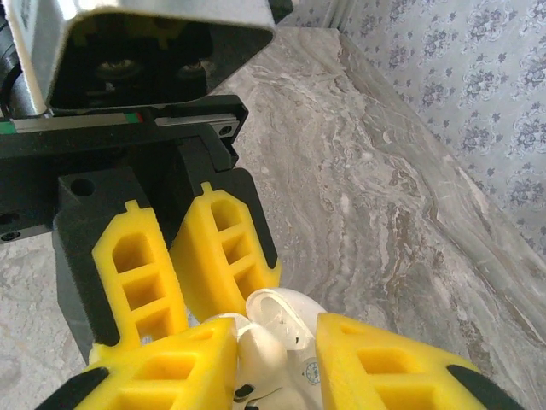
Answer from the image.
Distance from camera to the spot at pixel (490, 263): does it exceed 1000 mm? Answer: Nope
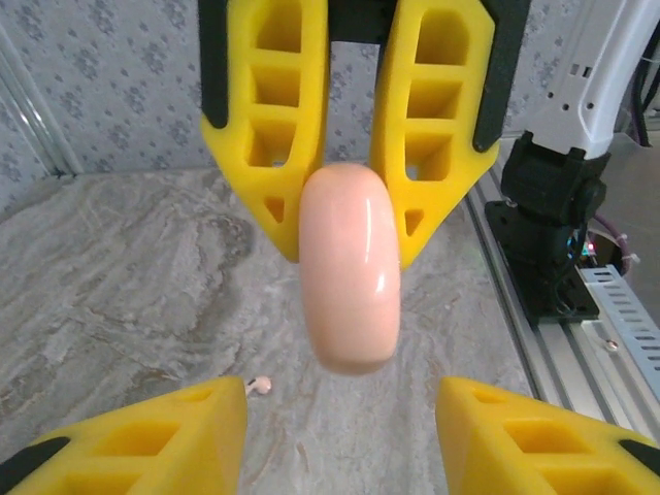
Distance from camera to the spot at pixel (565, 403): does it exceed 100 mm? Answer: Yep
